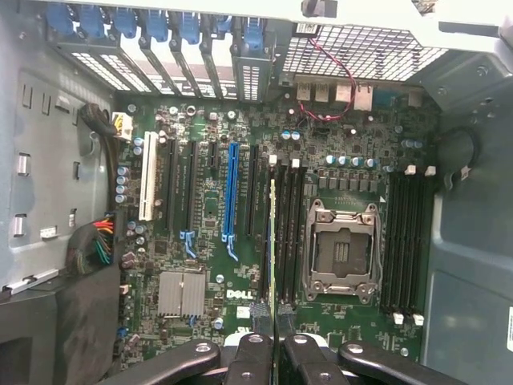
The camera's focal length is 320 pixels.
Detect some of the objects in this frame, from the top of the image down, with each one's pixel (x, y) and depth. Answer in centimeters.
- black cable bundle: [98, 120]; 25.5 cm
- white expansion slot: [151, 138]; 30.3 cm
- black memory slot: [171, 168]; 31.0 cm
- black memory slot: [191, 169]; 31.3 cm
- green computer motherboard: [237, 185]; 31.5 cm
- black memory slot: [286, 188]; 31.4 cm
- black memory slot: [250, 210]; 31.3 cm
- black memory slot: [294, 221]; 31.5 cm
- blue expansion slot: [228, 237]; 30.6 cm
- black cable bundle: [90, 248]; 26.1 cm
- silver CPU socket: [341, 249]; 31.6 cm
- black memory slot: [264, 257]; 31.7 cm

